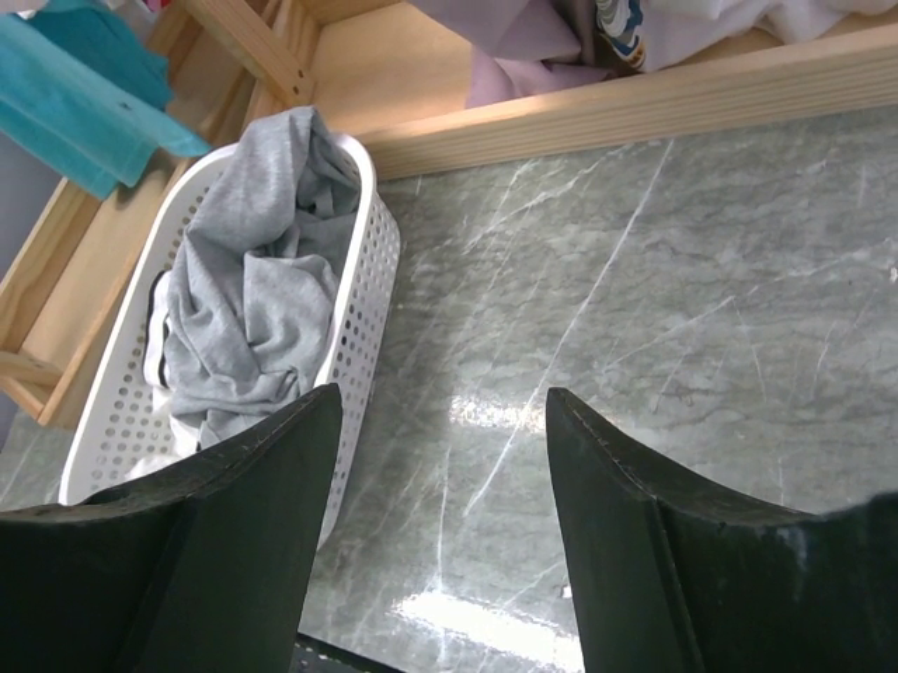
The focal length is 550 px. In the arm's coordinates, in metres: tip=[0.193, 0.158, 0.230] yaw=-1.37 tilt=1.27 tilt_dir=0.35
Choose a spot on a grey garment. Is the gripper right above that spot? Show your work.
Grey garment: pixel (251, 296)
Where the gripper would land: (615, 479)
Error right in the picture ≈ -0.200 m
Error up in the picture ≈ 0.114 m
Picture right, in the arm's axes = (cos(yaw), sin(yaw)) = (cos(-1.37), sin(-1.37)) = (0.199, -0.980)
Picture up, in the arm's axes = (-sin(yaw), cos(yaw)) = (0.980, 0.199)
Move = error right × picture right + error up × picture up = -0.200 × (0.199, -0.980) + 0.114 × (0.980, 0.199) = (0.072, 0.219) m
Goal = tip + move = (0.193, 0.158) + (0.072, 0.219) = (0.265, 0.377) m
Distance to move = √(0.072² + 0.219²) = 0.231 m
Lined up (within 0.02 m)? 0.231 ≥ 0.02, so no
